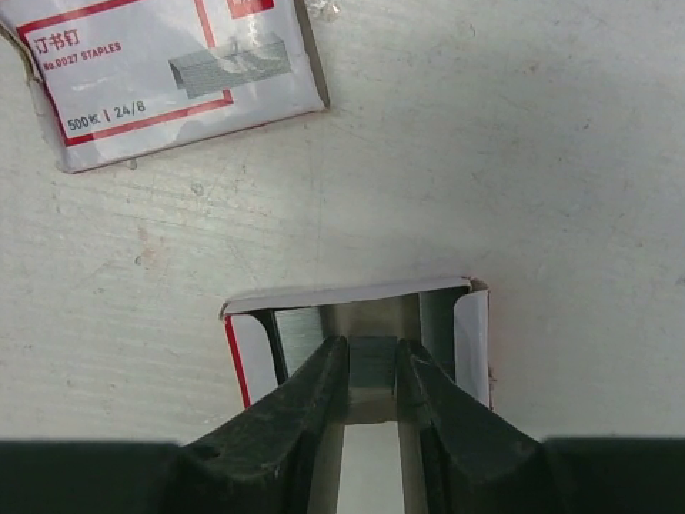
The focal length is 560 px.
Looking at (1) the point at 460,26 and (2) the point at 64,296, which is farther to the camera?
(2) the point at 64,296

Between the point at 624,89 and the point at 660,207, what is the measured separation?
0.106ft

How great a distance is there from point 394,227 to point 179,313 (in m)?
0.065

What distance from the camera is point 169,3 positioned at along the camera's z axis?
12.4 cm

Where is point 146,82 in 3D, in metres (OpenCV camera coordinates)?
(-0.044, -0.039, 0.130)

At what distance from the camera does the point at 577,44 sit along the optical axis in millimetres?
130

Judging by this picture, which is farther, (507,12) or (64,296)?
(64,296)

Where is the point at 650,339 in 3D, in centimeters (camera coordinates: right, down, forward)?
(8.8, 2.3, 15.3)

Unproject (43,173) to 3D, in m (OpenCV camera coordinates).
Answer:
(-0.077, -0.021, 0.151)

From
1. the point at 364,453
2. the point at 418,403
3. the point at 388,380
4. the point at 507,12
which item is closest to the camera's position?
the point at 418,403

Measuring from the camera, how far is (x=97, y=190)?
5.95 inches

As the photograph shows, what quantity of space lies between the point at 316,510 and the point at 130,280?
9.8 centimetres

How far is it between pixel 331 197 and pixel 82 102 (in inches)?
2.42

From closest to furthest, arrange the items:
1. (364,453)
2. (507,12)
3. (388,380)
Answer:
(507,12) < (388,380) < (364,453)

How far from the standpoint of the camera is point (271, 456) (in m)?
0.073

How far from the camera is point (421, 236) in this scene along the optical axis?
0.487ft

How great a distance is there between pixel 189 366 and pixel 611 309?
12.2 centimetres

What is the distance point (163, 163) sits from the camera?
0.483ft

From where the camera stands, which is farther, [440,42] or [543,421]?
[543,421]

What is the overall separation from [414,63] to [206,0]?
0.048 m

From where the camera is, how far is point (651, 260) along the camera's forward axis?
0.477ft

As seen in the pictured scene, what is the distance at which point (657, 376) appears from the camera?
15.6 centimetres

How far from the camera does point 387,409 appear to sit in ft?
0.514
